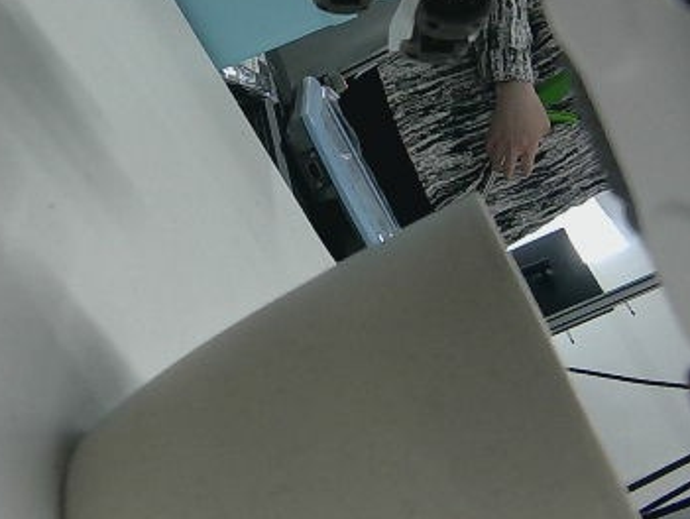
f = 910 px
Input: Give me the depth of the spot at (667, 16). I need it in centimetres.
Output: 7.8 cm.
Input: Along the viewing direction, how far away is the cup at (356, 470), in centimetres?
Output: Its depth is about 15.9 cm.
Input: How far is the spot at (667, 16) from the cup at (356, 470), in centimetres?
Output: The distance is about 10.2 cm.
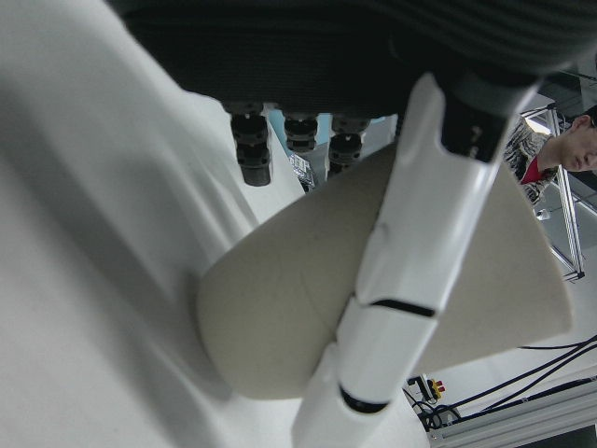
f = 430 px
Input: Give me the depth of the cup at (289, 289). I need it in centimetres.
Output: 11.8 cm.
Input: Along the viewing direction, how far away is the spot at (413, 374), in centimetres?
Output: Its depth is about 11.5 cm.
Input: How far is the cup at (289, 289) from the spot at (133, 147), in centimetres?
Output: The distance is about 9.1 cm.
